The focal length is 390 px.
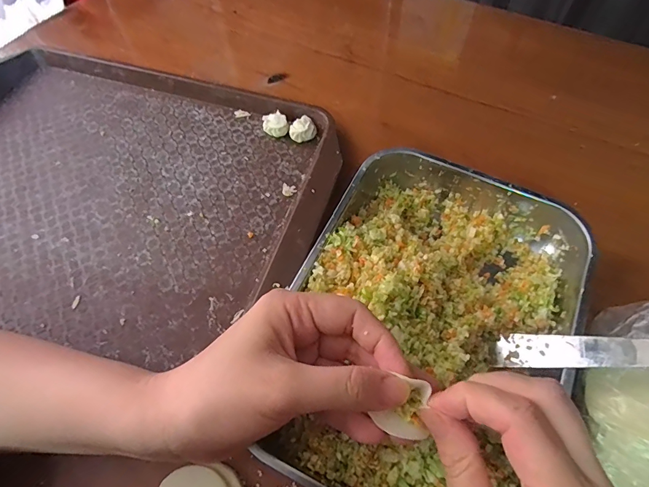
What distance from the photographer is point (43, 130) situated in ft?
1.330

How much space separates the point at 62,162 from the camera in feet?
1.254

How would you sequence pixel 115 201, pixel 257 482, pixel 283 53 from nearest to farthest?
pixel 257 482 < pixel 115 201 < pixel 283 53

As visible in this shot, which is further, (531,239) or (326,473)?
(531,239)

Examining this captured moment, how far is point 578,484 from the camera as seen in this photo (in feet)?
0.498

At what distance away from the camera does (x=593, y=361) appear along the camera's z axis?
9.28 inches

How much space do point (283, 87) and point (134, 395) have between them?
357 mm

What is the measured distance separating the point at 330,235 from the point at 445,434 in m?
0.152

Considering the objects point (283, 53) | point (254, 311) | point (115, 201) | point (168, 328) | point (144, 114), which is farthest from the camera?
point (283, 53)

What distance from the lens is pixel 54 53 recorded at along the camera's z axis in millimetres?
452

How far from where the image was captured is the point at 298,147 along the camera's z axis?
15.34 inches

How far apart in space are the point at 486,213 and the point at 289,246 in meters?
0.169

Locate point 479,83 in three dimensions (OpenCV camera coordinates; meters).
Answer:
(0.328, -0.337, 0.822)

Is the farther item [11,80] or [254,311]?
[11,80]

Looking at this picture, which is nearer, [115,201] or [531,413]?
[531,413]

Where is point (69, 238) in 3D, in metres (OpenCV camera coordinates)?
(-0.223, -0.004, 0.340)

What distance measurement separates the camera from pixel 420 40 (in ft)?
2.708

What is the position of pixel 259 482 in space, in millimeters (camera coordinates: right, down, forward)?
(-42, 155, 253)

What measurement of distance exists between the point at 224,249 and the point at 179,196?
0.238ft

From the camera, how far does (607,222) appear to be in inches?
14.16

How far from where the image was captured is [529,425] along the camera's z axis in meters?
0.160

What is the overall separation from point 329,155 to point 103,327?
23.3 cm

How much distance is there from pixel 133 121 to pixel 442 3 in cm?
64.8
